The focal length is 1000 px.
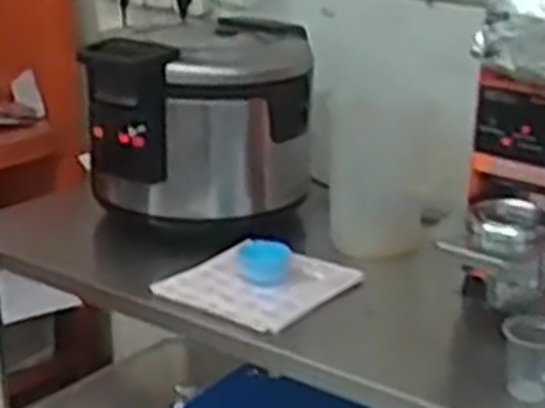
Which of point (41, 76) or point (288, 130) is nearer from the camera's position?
point (288, 130)

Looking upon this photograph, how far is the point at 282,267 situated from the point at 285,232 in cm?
38.4

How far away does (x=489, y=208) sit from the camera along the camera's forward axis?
5.132ft

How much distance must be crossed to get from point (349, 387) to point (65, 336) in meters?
1.55

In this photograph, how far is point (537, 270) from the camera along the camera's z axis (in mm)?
1525

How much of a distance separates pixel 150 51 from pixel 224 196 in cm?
34.1

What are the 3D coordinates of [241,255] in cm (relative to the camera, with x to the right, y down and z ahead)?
(-5.5, 9.2, 177.9)

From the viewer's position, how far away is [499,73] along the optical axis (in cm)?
149.7

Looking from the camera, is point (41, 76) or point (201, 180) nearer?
point (201, 180)

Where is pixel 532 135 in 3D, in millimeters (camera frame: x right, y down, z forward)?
(399, -105, 1523)

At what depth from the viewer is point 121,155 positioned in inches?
73.71

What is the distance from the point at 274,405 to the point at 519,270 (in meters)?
0.63

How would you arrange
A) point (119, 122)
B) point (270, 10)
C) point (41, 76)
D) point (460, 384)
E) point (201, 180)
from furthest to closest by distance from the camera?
point (41, 76) → point (270, 10) → point (201, 180) → point (119, 122) → point (460, 384)

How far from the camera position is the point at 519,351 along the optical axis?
1.40 meters

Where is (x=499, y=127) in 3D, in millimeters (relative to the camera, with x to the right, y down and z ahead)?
(357, -121, 1563)

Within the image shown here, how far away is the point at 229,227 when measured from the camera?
1823 millimetres

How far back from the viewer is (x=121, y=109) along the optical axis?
1.75 metres

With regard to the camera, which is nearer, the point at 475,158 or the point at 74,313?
the point at 475,158

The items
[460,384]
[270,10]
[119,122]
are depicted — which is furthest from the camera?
[270,10]

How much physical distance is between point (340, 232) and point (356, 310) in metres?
0.33

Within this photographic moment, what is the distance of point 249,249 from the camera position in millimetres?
1786

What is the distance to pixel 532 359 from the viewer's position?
1386mm

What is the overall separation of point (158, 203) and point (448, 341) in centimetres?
66.8
